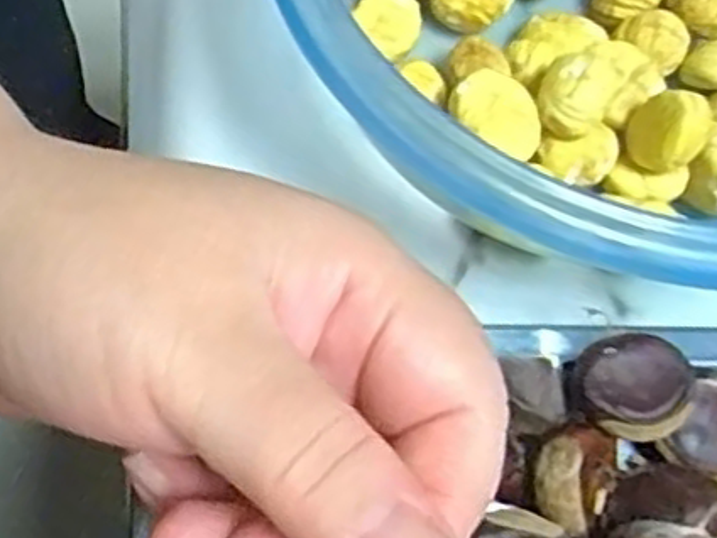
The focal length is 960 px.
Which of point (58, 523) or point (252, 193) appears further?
point (58, 523)

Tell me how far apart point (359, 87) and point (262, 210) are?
6.7 centimetres

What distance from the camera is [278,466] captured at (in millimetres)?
160

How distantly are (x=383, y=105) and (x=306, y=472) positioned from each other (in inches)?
4.20

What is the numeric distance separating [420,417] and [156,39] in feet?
0.711

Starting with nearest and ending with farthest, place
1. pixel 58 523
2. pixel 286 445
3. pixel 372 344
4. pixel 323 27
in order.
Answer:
pixel 286 445, pixel 372 344, pixel 323 27, pixel 58 523

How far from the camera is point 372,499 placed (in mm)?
162

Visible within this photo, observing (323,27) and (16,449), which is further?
(16,449)

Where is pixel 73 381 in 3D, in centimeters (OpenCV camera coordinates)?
(-5.0, 2.0, 16.6)

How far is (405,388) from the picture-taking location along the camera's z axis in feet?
0.599

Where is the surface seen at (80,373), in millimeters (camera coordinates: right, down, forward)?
(-49, 18, 164)

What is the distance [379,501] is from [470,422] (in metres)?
0.027

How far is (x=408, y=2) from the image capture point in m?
0.320

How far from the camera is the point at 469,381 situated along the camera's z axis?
182 mm

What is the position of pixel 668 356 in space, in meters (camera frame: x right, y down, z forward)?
(0.079, 0.022, 0.272)

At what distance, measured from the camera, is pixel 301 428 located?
0.161m

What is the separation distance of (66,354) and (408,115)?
107mm

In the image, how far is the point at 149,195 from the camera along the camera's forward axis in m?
0.175

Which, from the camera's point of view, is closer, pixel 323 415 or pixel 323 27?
pixel 323 415

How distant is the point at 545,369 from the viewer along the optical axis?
0.901 ft

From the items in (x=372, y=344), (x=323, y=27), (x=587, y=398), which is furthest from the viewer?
(x=587, y=398)

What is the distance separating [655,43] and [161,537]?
0.231m

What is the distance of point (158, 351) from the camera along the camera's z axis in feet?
0.528
